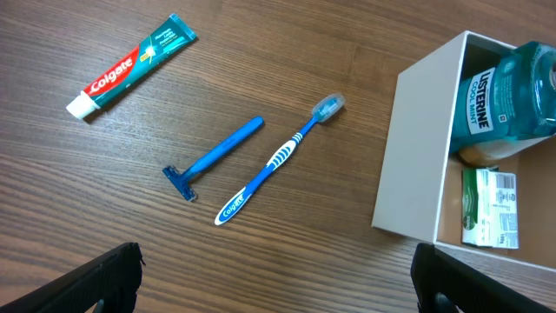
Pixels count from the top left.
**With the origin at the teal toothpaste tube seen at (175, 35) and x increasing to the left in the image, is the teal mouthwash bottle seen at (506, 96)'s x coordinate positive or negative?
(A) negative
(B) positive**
A

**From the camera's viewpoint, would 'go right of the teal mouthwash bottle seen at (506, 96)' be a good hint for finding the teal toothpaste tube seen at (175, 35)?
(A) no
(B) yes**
A

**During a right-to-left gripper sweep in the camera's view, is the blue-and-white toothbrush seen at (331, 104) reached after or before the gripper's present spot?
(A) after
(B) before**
B

